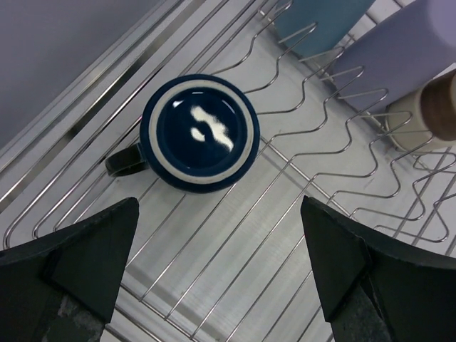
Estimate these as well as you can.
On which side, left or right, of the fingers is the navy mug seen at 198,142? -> left
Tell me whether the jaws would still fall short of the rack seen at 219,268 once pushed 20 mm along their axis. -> yes
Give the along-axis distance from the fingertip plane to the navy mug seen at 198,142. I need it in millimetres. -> roughly 56 mm
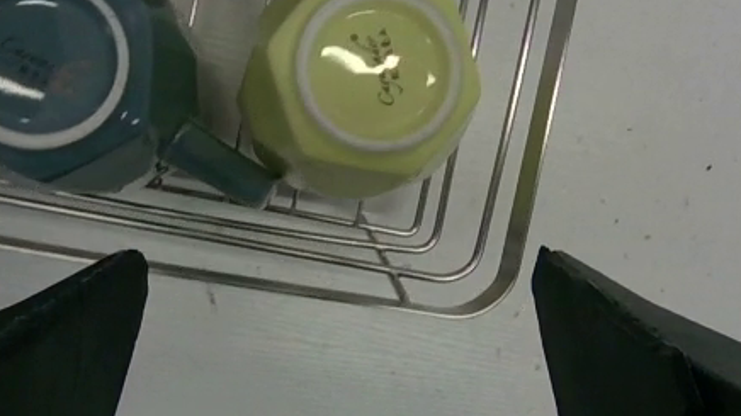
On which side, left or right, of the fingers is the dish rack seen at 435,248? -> right
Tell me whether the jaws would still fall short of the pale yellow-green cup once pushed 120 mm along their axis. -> no
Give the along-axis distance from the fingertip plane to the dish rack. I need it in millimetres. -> roughly 121 mm
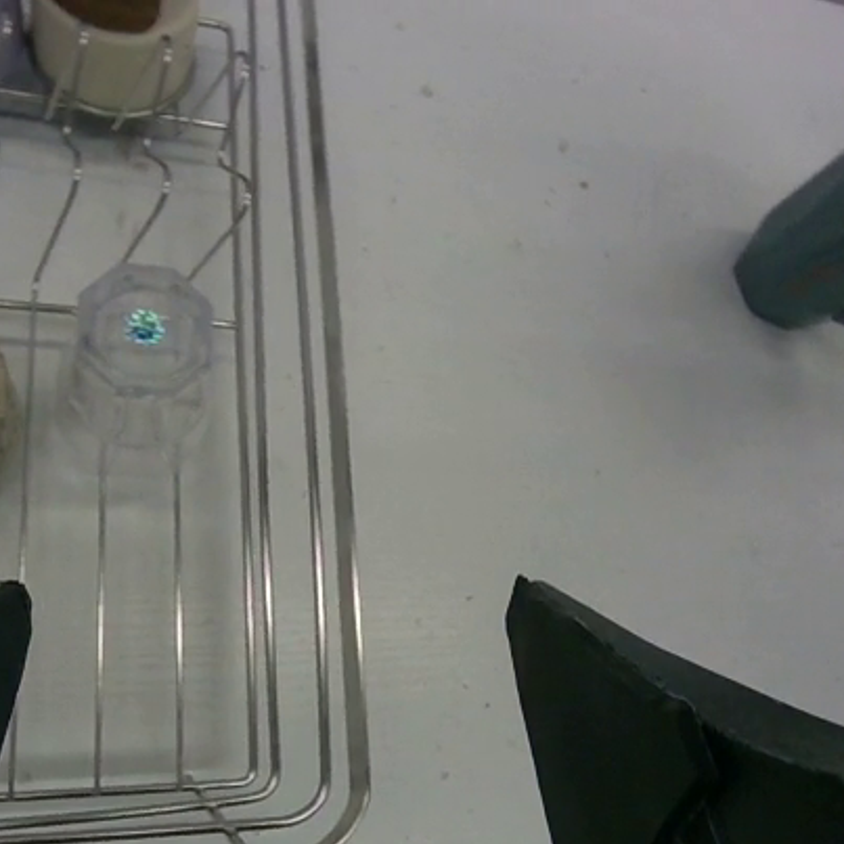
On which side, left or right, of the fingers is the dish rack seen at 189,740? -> left
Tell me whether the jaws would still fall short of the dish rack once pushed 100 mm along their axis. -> no
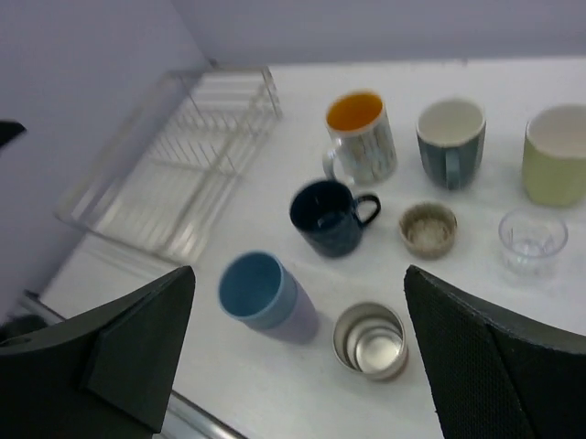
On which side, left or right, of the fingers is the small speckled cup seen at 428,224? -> right
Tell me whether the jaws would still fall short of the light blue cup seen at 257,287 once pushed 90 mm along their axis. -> yes
